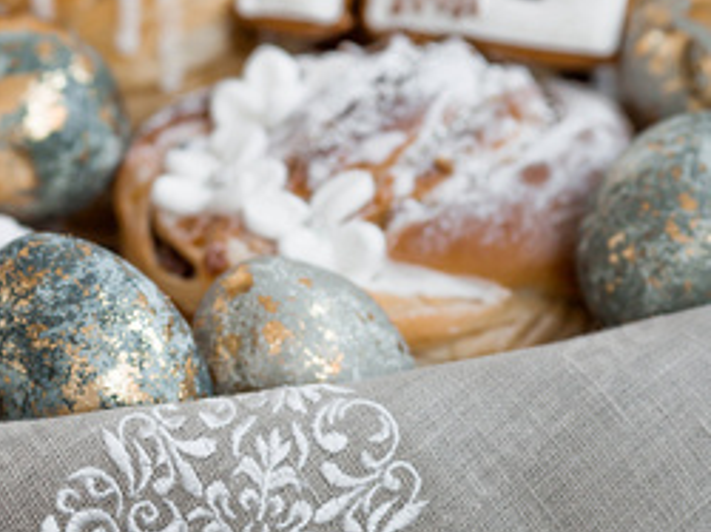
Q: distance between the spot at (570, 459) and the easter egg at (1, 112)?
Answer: 0.152 metres
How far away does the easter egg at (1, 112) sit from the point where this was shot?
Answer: 0.424 metres
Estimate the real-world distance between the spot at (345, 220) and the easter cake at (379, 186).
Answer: 0.012 metres
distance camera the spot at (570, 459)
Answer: 0.341 metres
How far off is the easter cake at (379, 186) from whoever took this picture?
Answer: 0.418 metres
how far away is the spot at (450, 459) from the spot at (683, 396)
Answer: 0.045 metres
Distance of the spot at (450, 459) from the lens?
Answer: 0.338 metres
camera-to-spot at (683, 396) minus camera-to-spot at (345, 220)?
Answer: -0.064 metres
